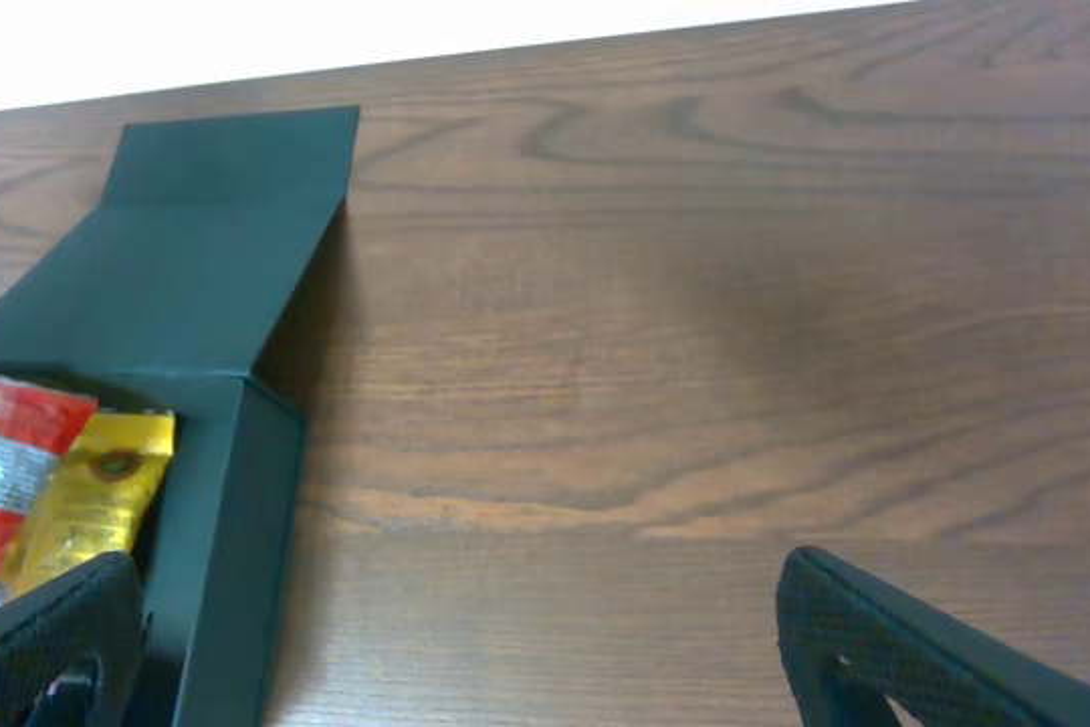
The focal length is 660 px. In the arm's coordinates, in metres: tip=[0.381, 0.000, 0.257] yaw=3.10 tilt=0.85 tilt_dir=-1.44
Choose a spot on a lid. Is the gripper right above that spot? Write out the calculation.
Lid: pixel (154, 295)
Going straight down, the gripper lands at: (551, 630)
Offset right in the image ≈ -0.221 m
Offset up in the image ≈ 0.183 m
Image right, in the arm's axes = (cos(yaw), sin(yaw)) = (cos(3.10), sin(3.10)) = (-0.999, 0.042)
Image up, in the arm's axes = (-sin(yaw), cos(yaw)) = (-0.042, -0.999)
Move = offset right × image right + offset up × image up = -0.221 × (-0.999, 0.042) + 0.183 × (-0.042, -0.999) = (0.213, -0.192) m
Goal = tip + move = (0.381, 0.000) + (0.213, -0.192) = (0.594, -0.192) m
Distance to move = √(0.213² + (-0.192)²) = 0.287 m
Lined up (within 0.02 m)? 0.287 ≥ 0.02, so no
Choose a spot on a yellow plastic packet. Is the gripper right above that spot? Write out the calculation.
Yellow plastic packet: pixel (89, 505)
Going straight down, the gripper lands at: (551, 630)
Offset right in the image ≈ -0.257 m
Offset up in the image ≈ 0.064 m
Image right, in the arm's axes = (cos(yaw), sin(yaw)) = (cos(3.10), sin(3.10)) = (-0.999, 0.042)
Image up, in the arm's axes = (-sin(yaw), cos(yaw)) = (-0.042, -0.999)
Move = offset right × image right + offset up × image up = -0.257 × (-0.999, 0.042) + 0.064 × (-0.042, -0.999) = (0.254, -0.075) m
Goal = tip + move = (0.381, 0.000) + (0.254, -0.075) = (0.635, -0.075) m
Distance to move = √(0.254² + (-0.075)²) = 0.265 m
Lined up (within 0.02 m)? 0.265 ≥ 0.02, so no
